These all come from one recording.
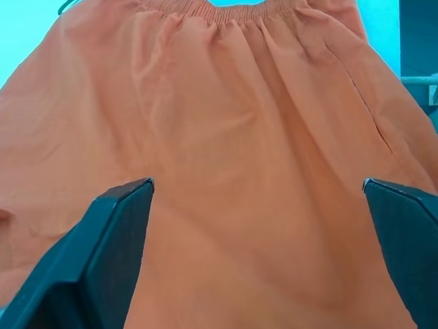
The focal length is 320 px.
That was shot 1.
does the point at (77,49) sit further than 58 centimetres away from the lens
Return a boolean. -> false
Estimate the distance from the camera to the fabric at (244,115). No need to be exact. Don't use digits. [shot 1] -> twenty-eight centimetres
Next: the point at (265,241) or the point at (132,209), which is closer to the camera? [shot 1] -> the point at (132,209)
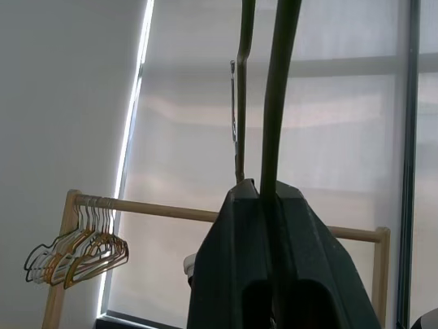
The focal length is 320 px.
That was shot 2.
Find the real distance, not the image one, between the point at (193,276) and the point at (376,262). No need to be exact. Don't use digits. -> eighty centimetres
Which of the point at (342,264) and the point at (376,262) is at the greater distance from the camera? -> the point at (376,262)
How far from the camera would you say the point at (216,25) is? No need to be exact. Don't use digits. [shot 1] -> thirty-three centimetres
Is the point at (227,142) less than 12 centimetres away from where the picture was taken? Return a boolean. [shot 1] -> false
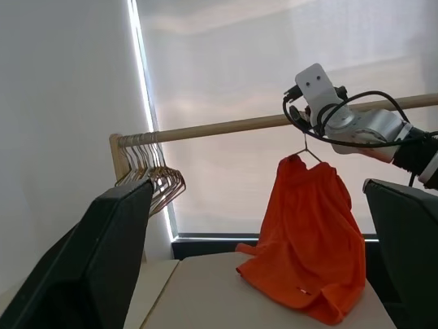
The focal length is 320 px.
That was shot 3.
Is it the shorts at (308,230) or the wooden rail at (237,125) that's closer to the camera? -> the shorts
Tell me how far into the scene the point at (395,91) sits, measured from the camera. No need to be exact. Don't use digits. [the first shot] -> twenty-two centimetres
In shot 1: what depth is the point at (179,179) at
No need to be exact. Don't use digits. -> twenty-seven centimetres
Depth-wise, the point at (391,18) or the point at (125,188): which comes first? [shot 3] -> the point at (125,188)
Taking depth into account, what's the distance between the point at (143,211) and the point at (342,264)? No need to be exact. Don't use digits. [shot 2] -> seventy-seven centimetres
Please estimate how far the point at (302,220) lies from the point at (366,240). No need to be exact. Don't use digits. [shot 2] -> seventy-six centimetres
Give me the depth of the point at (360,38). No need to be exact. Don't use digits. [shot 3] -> one hundred twenty-eight centimetres
